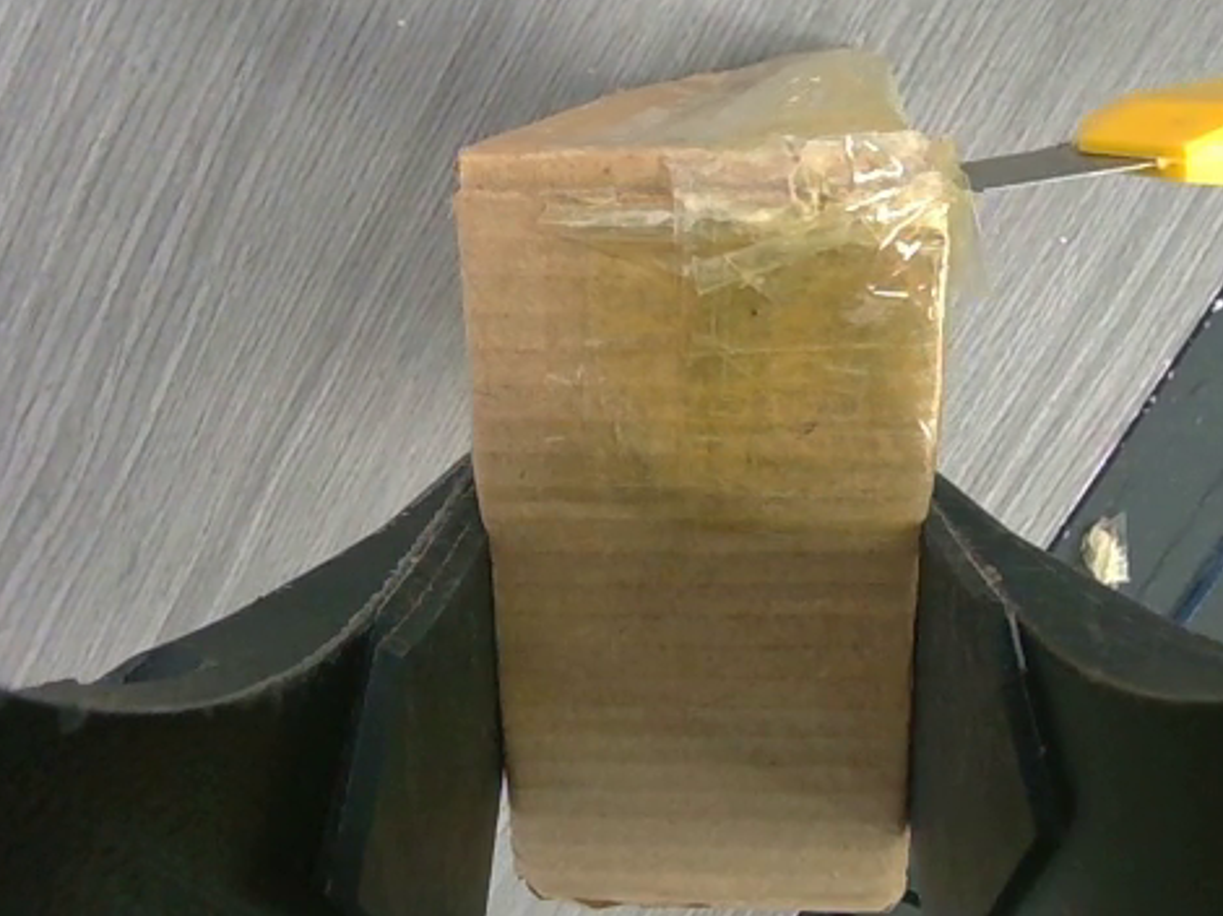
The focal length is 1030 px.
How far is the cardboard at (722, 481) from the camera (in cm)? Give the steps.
Actual size: about 4.8 cm
Edge pixels: (477, 481), (930, 481)
Size in the image = 930 - 477 = 453 px
Depth = focal length * actual size / size in the image = 1030 * 4.8 / 453 = 10.9 cm
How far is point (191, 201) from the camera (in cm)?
25.9
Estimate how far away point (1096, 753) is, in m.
0.064
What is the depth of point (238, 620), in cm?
8.3
